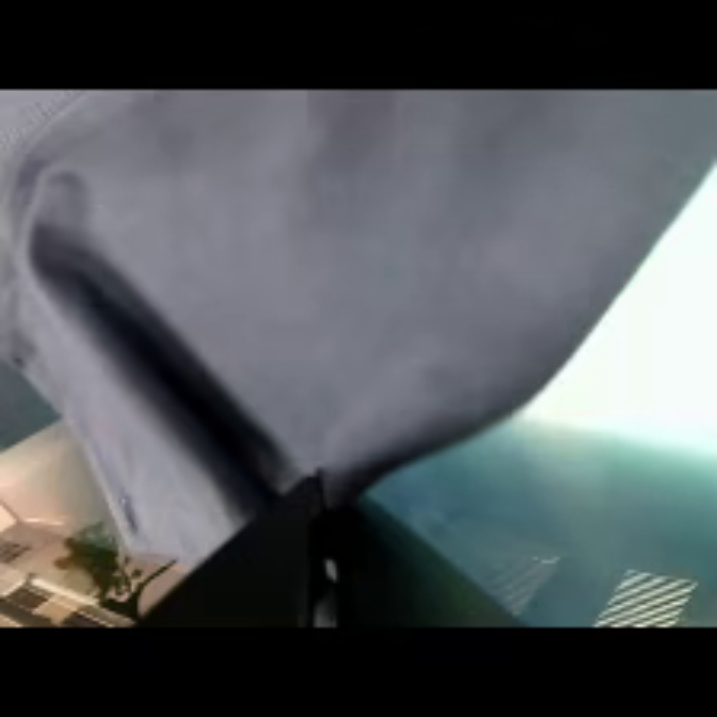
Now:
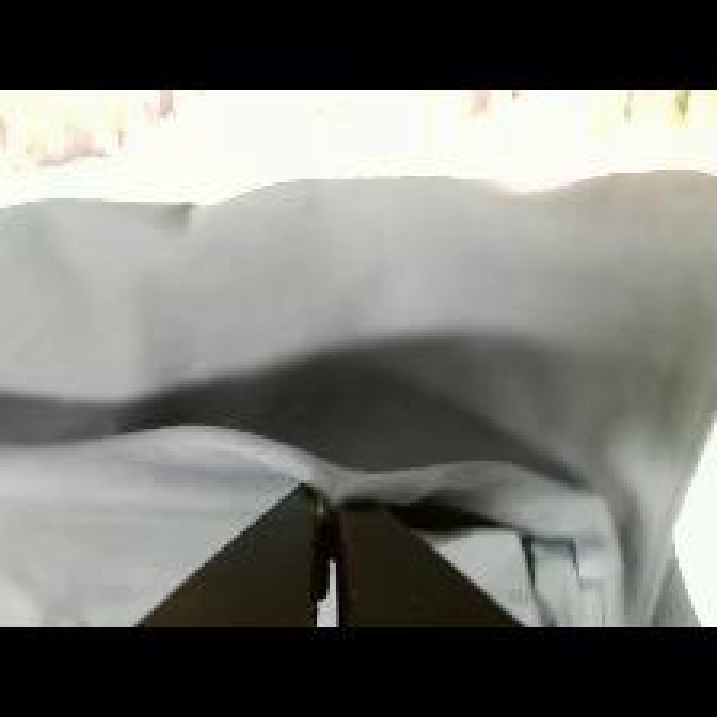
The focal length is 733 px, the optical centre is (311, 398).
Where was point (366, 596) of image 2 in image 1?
on the gripper
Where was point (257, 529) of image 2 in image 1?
on the gripper
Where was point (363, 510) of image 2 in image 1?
on the gripper
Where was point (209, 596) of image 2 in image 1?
on the gripper
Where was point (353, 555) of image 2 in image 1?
on the gripper
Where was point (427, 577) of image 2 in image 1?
on the gripper
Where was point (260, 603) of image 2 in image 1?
on the gripper
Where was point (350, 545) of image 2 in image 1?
on the gripper
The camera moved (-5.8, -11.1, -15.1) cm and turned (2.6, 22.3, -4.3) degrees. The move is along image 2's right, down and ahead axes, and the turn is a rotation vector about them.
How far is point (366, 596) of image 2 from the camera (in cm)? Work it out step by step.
Same point in image 1: it moves with the camera, so can't triangulate
Depth by eye ≈ 13.3 cm
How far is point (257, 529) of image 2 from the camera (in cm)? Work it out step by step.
Same point in image 1: it moves with the camera, so can't triangulate
Depth by eye ≈ 15.8 cm
